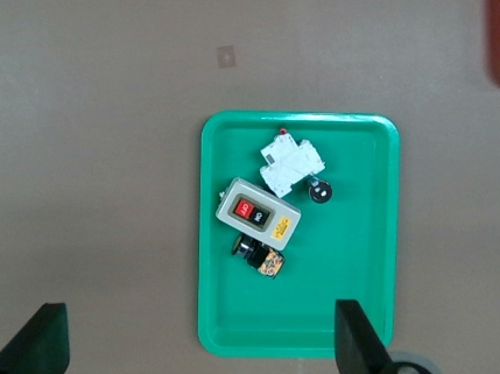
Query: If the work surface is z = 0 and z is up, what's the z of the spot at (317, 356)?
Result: Around 1.0 inches
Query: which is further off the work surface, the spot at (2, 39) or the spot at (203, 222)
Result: The spot at (203, 222)
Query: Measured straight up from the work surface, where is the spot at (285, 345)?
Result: Around 0.8 inches
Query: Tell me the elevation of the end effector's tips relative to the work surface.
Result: Around 18.0 inches
